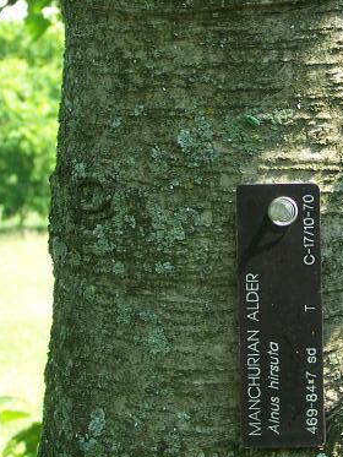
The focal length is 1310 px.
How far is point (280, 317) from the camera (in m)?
0.570
